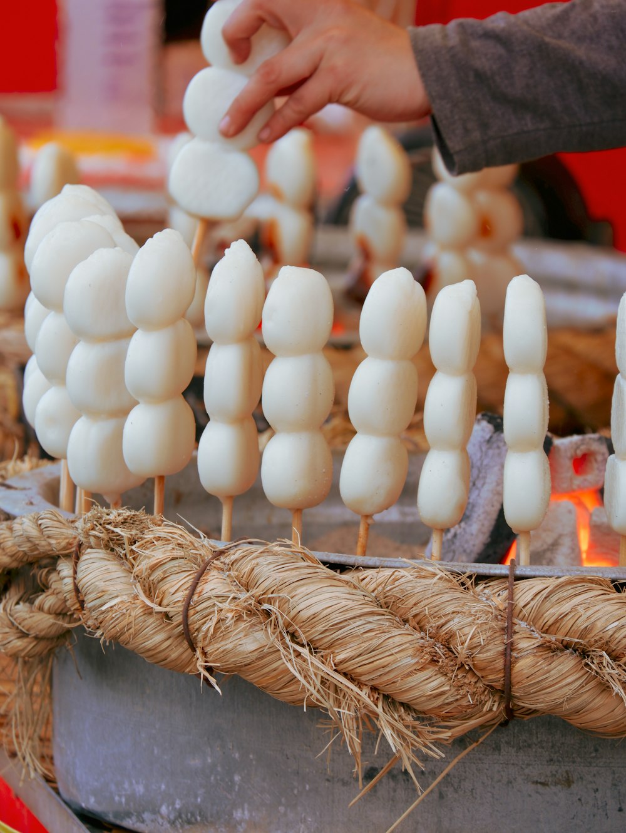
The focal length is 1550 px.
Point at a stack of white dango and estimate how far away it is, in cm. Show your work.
Position in the image: (46, 308)
Endpoints: (63, 506), (73, 186)
Span in pixels = √((73 − 63)² + (506 − 186)²) = 320 px
True span ≈ 23.1 cm
Distance = focal length × true span ÷ span in pixels = 1550 × 23.1 ÷ 320 = 111.9 cm
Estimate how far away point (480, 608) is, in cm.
95.1
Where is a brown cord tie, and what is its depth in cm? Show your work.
Position in the image: (508, 645)
Endpoints: (505, 725), (512, 558)
Span in pixels = √((512 − 505)² + (725 − 558)²) = 167 px
True span ≈ 10.4 cm
Distance = focal length × true span ÷ span in pixels = 1550 × 10.4 ÷ 167 = 96.5 cm
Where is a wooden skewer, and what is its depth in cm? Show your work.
Position in the image: (66, 489)
Endpoints: (64, 459), (67, 511)
Span in pixels = √((67 − 64)² + (511 − 459)²) = 52 px
True span ≈ 3.9 cm
Distance = focal length × true span ÷ span in pixels = 1550 × 3.9 ÷ 52 = 116.2 cm
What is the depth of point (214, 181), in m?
1.269
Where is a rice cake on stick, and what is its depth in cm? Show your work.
Position in the image: (233, 380)
Endpoints: (225, 540), (238, 240)
Span in pixels = √((238 − 225)² + (540 − 240)²) = 300 px
True span ≈ 20.1 cm
Distance = focal length × true span ÷ span in pixels = 1550 × 20.1 ÷ 300 = 103.9 cm
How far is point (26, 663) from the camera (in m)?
1.133
